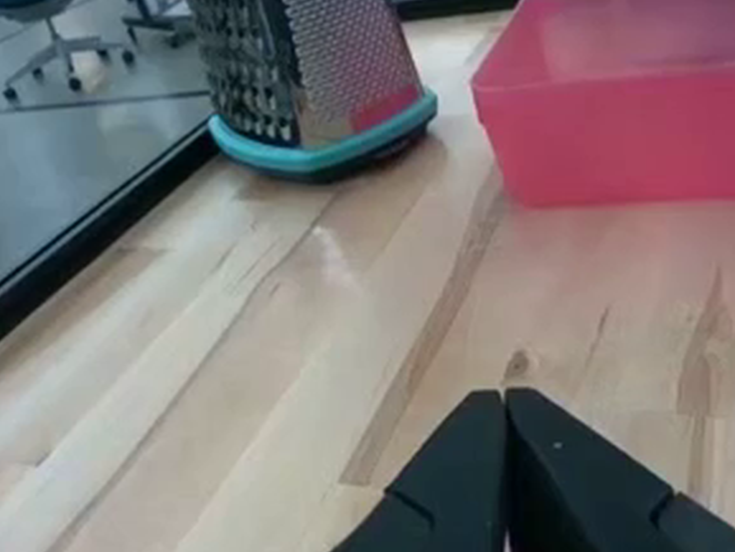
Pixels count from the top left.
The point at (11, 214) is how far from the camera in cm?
312.7 centimeters
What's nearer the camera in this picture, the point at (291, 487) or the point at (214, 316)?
the point at (291, 487)
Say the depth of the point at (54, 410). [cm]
37.0 centimeters
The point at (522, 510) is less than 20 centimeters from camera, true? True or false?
true
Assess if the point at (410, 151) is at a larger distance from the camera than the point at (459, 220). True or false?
true
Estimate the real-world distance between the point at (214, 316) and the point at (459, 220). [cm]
13.1 centimeters
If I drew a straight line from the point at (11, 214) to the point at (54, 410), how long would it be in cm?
300.7 centimeters
